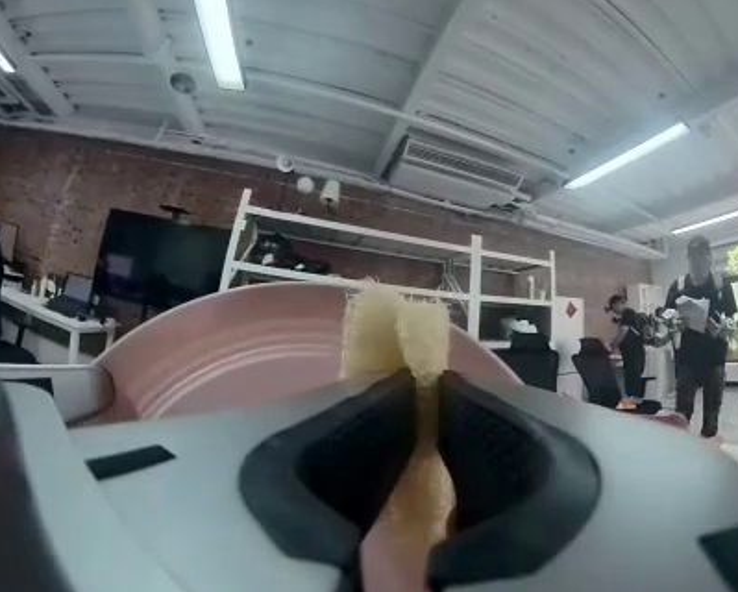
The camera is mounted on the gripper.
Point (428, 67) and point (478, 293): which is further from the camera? Point (478, 293).
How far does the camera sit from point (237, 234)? 1.99 m.
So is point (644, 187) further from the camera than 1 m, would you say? Yes.
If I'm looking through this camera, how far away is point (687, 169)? 1.58 m.
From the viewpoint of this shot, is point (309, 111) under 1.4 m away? No.
